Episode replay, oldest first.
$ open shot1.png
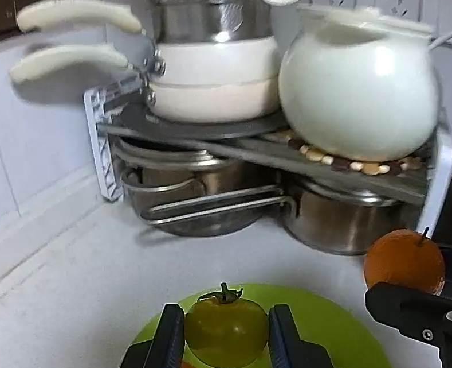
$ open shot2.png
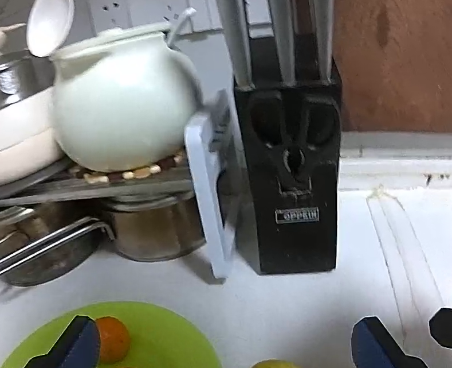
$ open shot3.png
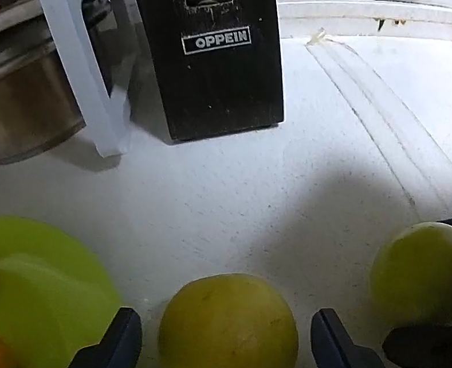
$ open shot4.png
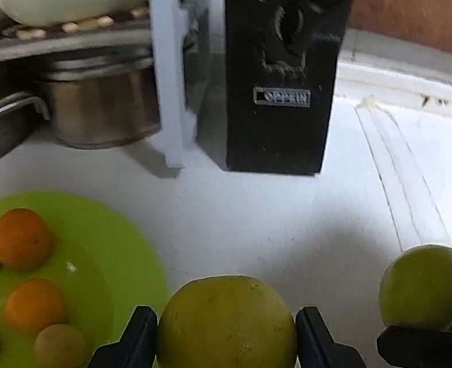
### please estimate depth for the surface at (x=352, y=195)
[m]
The camera is 0.280 metres from the surface at (x=352, y=195).

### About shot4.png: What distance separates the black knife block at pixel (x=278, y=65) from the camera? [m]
0.247 metres.

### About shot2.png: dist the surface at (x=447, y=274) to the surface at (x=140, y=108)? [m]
approx 0.349 metres

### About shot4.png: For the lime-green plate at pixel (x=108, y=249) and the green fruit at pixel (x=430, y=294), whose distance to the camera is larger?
Looks like the lime-green plate.

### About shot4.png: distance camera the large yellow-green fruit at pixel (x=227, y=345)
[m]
Approximately 0.096 metres.

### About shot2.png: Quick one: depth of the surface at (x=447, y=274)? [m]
0.316 metres from the camera.

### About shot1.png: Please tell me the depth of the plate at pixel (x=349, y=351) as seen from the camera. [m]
Around 0.257 metres.

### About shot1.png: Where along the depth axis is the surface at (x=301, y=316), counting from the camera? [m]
Looks like 0.294 metres.

